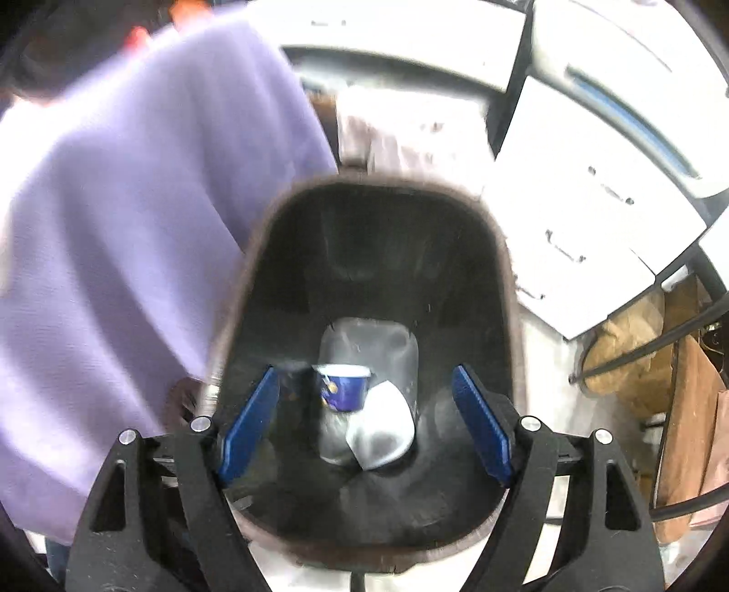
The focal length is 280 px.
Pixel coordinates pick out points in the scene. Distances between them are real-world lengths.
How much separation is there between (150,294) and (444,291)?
27.3 centimetres

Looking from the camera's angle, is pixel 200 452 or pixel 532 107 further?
pixel 532 107

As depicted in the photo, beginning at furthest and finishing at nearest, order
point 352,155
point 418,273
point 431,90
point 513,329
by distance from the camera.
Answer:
point 352,155
point 431,90
point 418,273
point 513,329

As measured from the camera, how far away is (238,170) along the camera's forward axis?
7.35 inches

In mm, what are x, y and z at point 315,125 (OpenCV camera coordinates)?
(-50, -170, 241)

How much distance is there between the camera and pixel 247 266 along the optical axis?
19.6cm

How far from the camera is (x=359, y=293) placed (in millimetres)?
387

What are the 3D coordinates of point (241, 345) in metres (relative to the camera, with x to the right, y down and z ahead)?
(-0.090, 0.037, 0.188)

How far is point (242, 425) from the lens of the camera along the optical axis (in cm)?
7.2

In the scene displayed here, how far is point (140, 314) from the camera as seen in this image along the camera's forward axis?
10.4 cm

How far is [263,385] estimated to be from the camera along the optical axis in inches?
3.68

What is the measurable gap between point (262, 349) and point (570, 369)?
86.0 centimetres

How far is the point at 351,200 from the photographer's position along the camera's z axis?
25.2 centimetres

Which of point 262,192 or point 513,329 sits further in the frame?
point 262,192

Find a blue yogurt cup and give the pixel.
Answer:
(342, 386)

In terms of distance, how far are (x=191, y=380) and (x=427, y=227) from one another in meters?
0.24

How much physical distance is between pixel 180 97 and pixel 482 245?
241 mm

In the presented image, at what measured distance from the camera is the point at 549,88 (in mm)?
273
